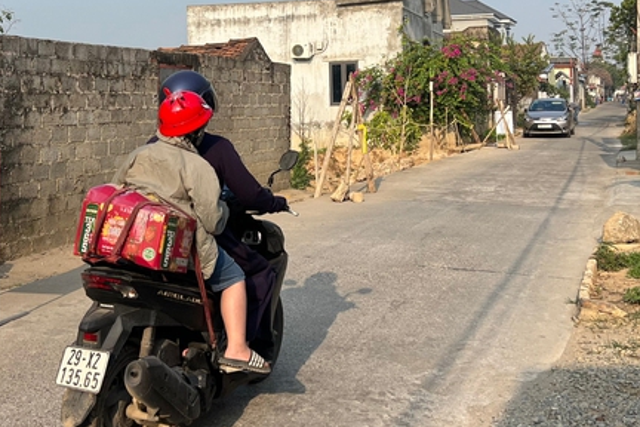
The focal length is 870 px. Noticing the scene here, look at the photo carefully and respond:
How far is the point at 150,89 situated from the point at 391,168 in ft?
34.9

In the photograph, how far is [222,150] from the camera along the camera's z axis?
14.4 feet

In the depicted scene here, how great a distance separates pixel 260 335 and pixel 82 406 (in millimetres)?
1335

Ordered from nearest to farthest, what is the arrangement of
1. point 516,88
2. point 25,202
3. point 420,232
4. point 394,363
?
point 394,363 → point 25,202 → point 420,232 → point 516,88

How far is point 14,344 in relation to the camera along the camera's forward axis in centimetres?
611

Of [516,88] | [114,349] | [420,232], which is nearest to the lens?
[114,349]

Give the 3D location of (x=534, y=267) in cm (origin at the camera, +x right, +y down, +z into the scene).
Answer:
(219, 55, 894)

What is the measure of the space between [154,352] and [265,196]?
1.01 m

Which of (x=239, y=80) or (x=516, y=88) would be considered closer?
(x=239, y=80)

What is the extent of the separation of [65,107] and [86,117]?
1.48 ft

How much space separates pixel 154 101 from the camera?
39.7 ft

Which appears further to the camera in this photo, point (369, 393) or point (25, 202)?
point (25, 202)

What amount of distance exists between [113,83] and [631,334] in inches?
285

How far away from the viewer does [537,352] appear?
19.8ft

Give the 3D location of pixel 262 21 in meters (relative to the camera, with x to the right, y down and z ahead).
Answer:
(-2.00, -6.72, 30.21)

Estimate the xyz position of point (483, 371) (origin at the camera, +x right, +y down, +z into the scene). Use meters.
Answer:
(1.05, 1.01, 5.62)

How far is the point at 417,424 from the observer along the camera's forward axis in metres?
4.70

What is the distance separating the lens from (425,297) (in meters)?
7.60

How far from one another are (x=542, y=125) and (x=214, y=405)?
3357 centimetres

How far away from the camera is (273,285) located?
188 inches

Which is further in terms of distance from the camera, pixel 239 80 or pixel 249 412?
pixel 239 80

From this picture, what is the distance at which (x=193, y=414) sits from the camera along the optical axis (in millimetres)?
3998

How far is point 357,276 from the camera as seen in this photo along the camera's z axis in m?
8.43
